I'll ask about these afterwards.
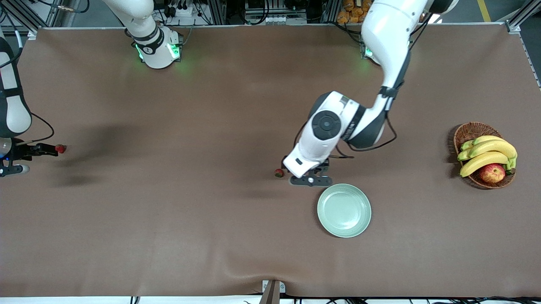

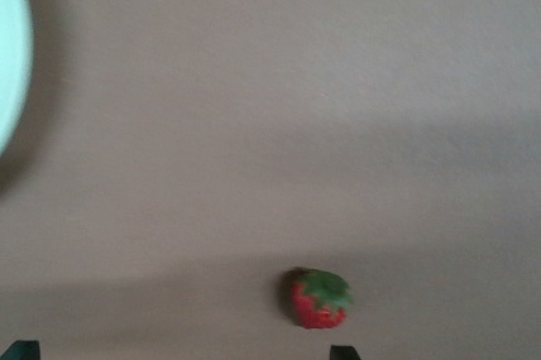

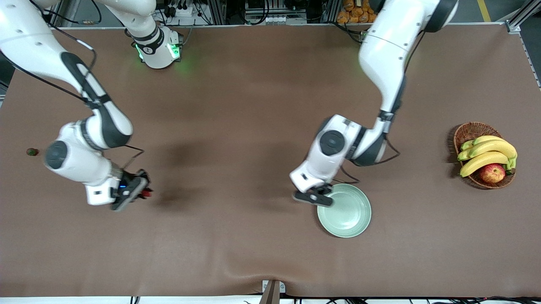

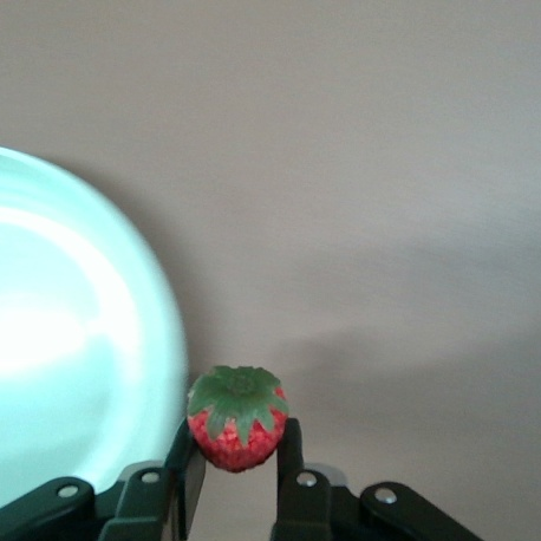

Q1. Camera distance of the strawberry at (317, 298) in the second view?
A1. Its depth is about 257 mm.

